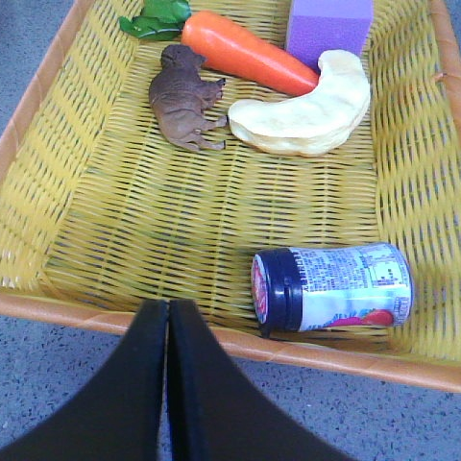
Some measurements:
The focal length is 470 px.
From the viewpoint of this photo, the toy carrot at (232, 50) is 39.0 centimeters away.
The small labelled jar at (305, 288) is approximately 4.3 centimeters in width.
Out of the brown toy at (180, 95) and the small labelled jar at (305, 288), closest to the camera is the small labelled jar.
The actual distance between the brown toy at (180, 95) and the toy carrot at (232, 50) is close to 6.6 centimeters.
